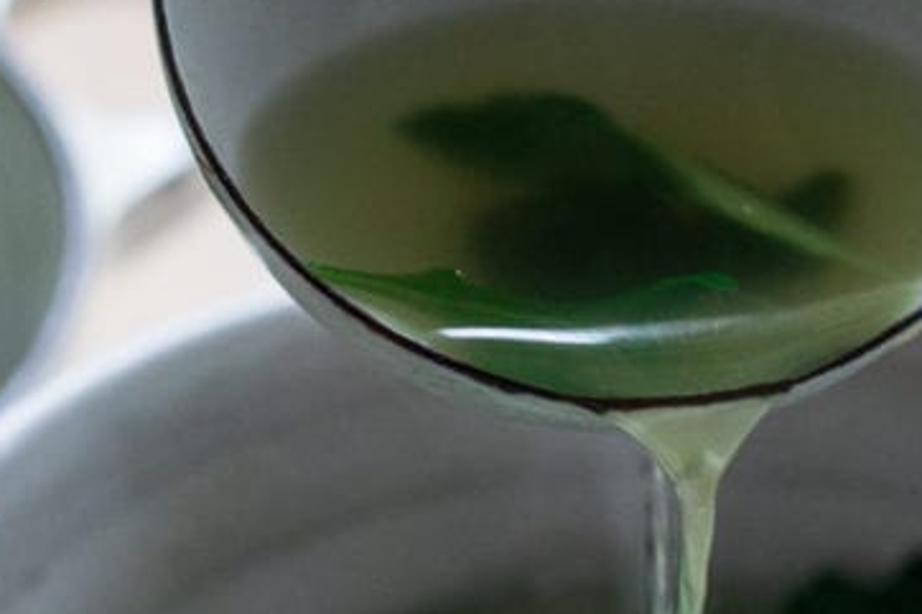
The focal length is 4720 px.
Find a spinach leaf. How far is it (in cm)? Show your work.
Position in the image: (602, 222)
Edge pixels: (314, 271), (882, 271)
Size in the image = 882 - 314 = 568 px
Physical size ≈ 6.1 cm
Depth = focal length · physical size / size in the image = 4720 · 6.1 / 568 = 50.7 cm
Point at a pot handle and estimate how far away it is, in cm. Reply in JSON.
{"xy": [90, 136], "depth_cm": 57.6}
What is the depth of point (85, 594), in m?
0.527
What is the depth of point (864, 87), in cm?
50.9
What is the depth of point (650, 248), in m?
0.504
